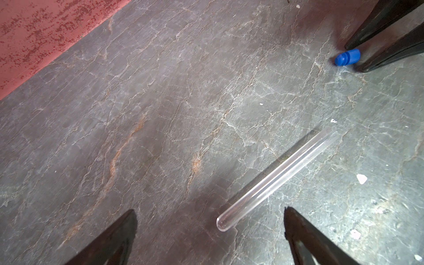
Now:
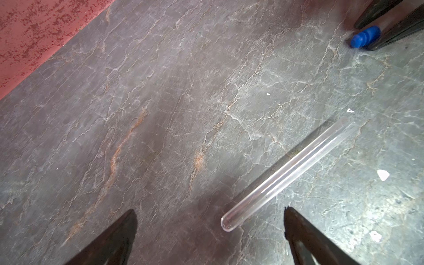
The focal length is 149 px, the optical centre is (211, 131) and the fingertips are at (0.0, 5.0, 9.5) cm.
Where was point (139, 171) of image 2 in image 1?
[139, 174]
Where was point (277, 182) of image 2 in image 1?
[268, 185]
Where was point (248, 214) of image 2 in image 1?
[242, 215]
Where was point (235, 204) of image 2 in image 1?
[229, 206]
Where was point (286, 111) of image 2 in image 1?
[277, 120]
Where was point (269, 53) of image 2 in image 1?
[262, 67]
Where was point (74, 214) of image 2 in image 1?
[72, 216]
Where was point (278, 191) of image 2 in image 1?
[269, 193]
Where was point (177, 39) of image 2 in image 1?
[177, 50]
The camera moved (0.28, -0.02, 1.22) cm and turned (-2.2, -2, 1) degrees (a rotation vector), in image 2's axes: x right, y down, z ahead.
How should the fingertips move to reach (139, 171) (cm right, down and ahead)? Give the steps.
Same point in image 1: (139, 174)
Lens distortion: small
With the camera's turn undone = (139, 174) rotated by (2.2, 2, -1) degrees = (147, 168)
Shift in x = 147 - 139 = 8 px, too small to triangulate
Estimated depth ≈ 18.0 cm
Right of the camera ≈ -8.6 cm
Down from the camera ≈ 4.5 cm
From the fingertips = (right, down, depth) - fingertips = (-8.6, 4.5, 18.0) - (0.0, 5.0, 9.5) = (-8.6, -0.5, 8.5) cm
Would closing now pinch that exact spot? no
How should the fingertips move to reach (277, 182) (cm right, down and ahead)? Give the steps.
Same point in image 1: (268, 185)
Lens distortion: small
With the camera's turn undone = (268, 185) rotated by (2.2, 2, -1) degrees = (274, 178)
Shift in y = 178 - 182 = -4 px, too small to triangulate
Estimated depth ≈ 14.2 cm
Right of the camera ≈ 6.3 cm
Down from the camera ≈ 4.5 cm
From the fingertips = (right, down, depth) - fingertips = (6.3, 4.5, 14.2) - (0.0, 5.0, 9.5) = (6.3, -0.5, 4.7) cm
Would closing now pinch that exact spot? no
